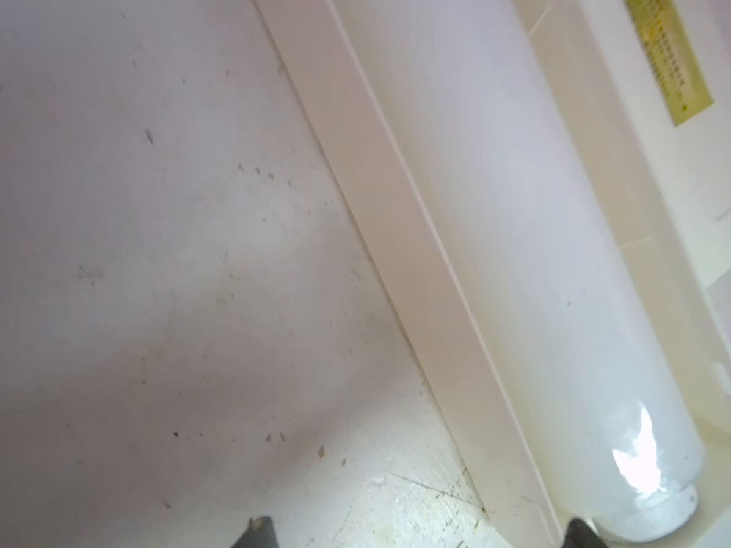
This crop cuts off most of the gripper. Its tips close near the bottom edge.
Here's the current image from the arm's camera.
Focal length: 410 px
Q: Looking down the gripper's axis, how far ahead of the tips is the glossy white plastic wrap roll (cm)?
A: About 7.5cm.
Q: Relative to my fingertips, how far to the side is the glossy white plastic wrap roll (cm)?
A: 0.4cm right.
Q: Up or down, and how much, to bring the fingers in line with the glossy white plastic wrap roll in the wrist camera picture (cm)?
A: 10.6cm up.
